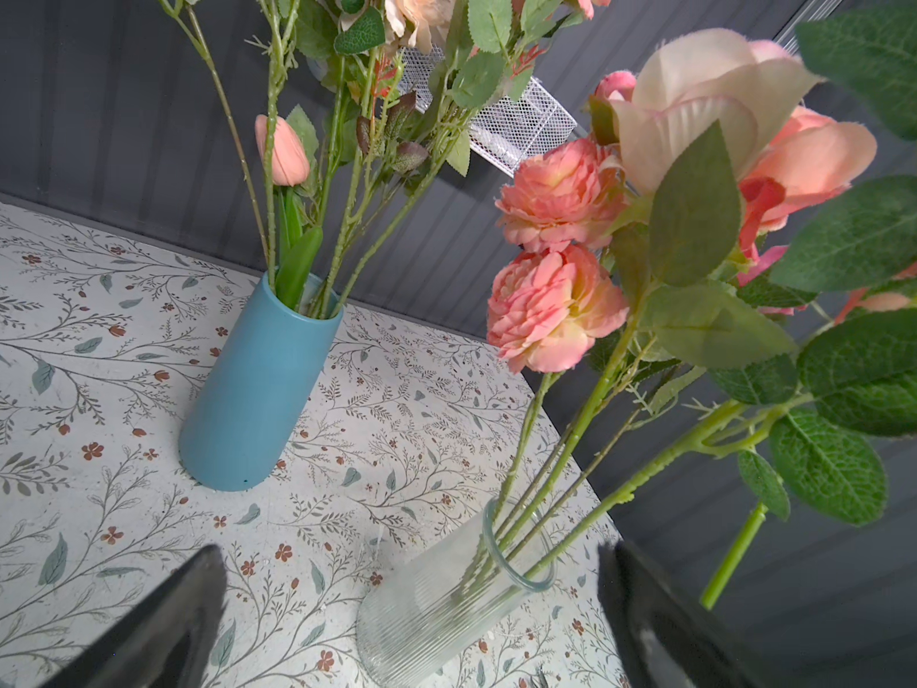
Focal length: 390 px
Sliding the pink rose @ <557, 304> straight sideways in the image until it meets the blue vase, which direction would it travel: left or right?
Left.
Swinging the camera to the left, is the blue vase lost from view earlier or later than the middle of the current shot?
Later.
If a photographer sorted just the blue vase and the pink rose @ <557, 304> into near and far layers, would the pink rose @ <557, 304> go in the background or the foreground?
The foreground.
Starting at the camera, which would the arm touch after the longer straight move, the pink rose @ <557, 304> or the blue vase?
The blue vase.
